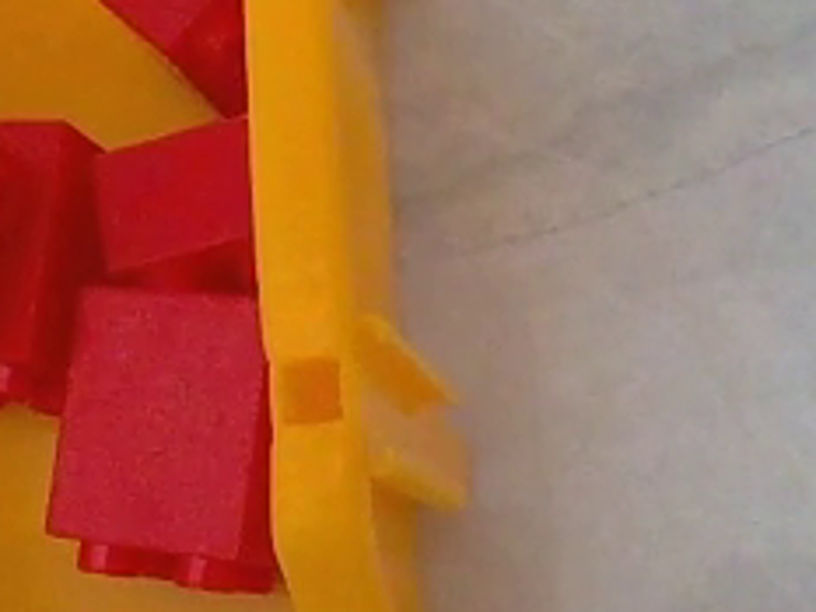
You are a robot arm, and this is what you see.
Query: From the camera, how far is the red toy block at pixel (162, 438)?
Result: Approx. 198 mm.
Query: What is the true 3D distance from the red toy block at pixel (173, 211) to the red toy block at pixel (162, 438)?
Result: Approx. 34 mm.
